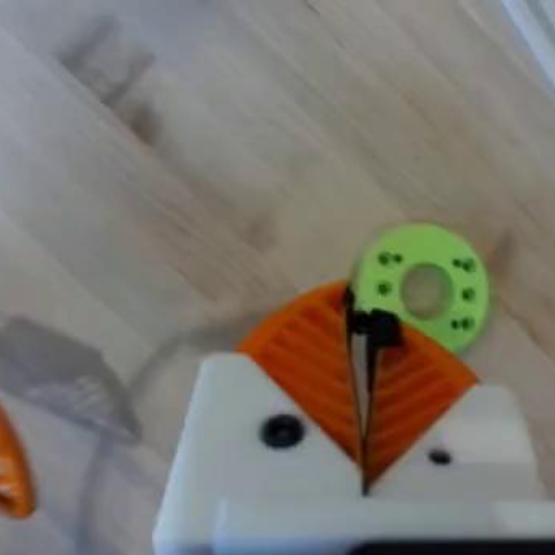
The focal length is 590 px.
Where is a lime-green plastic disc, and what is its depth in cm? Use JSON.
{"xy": [416, 245], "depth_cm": 38.6}
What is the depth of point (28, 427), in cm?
35.6
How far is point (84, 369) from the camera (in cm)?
36.3
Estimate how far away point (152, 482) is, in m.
0.367
